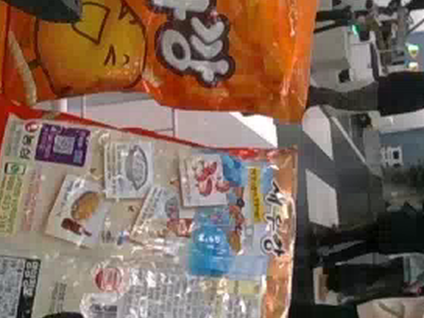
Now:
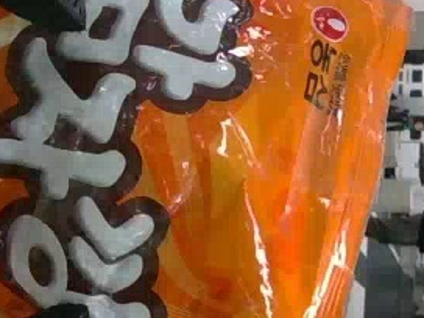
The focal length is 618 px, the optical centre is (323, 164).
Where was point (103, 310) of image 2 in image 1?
[206, 66]
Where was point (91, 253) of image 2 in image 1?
[199, 41]
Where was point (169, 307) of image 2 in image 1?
[235, 60]
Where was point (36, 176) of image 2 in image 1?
[171, 11]
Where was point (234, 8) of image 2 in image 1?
out of view
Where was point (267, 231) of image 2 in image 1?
[271, 21]
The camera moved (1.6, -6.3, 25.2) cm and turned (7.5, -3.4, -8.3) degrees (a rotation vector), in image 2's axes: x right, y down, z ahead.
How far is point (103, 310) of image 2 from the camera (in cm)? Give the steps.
Match in image 1: (206, 66)
Lens distortion: small
Without the rotation = (206, 66) rotated by (-7.5, 3.4, 8.3) degrees = (254, 135)
Parallax in y = 135 - 310 = -175 px
Pixels from centre = 135 - 164 = -29 px
Depth = (focal length · move down - pixels from centre · move ahead) / parallax = (618 · (-6.3) - (-29) · 25.2) / (-175) = (-3893.4 - (-730.8)) / (-175) = -3162.6 / (-175) = 18.1 cm
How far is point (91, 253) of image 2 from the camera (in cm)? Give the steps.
Match in image 1: (199, 41)
Lens distortion: small
Without the rotation = (199, 41) rotated by (-7.5, 3.4, 8.3) degrees = (251, 110)
Parallax in x = 251 - 91 = 160 px
Pixels from centre = 251 - 323 = -72 px
Depth = (focal length · move right - pixels from centre · move ahead) / parallax = (618 · 1.6 - (-72) · 25.2) / 160 = (988.8 - (-1814.4)) / 160 = 2803.2 / 160 = 17.5 cm
